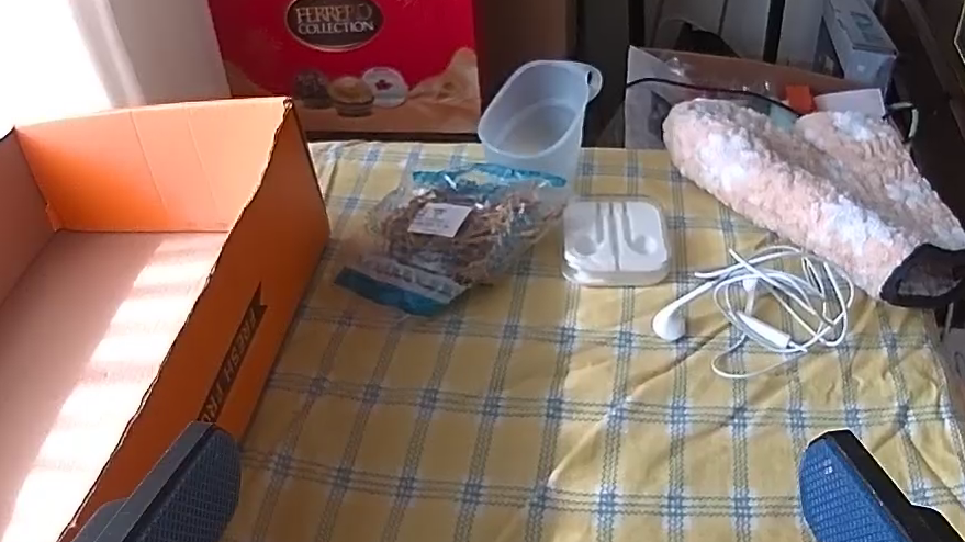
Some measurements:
Query: After a horizontal flip of this frame, like a selfie preview, where would the fluffy pink-white slipper appear: right or left?
Result: left
Query: Would panning the wrist camera slightly right bring the fluffy pink-white slipper nearer the image centre?
Result: yes
